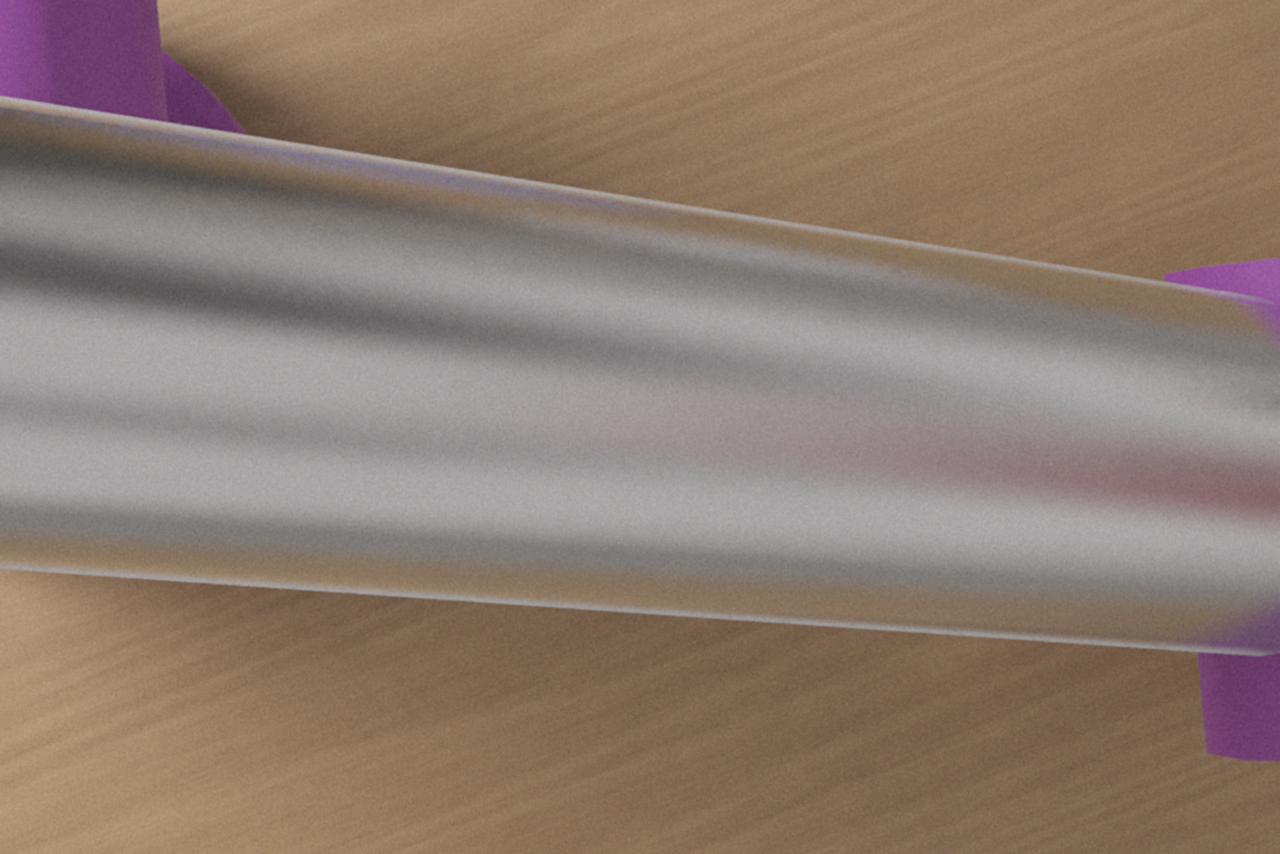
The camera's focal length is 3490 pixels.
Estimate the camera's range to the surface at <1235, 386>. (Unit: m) Roughly 0.629 m
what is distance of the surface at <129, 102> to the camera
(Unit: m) Roughly 0.688 m
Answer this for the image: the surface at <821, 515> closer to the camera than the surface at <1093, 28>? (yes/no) Yes
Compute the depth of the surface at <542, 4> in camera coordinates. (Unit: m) Roughly 0.800 m
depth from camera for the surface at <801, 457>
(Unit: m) Roughly 0.564 m
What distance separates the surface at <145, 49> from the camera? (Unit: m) Roughly 0.699 m
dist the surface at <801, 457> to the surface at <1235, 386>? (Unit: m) Roughly 0.105 m
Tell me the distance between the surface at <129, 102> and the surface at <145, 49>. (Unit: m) Roughly 0.016 m
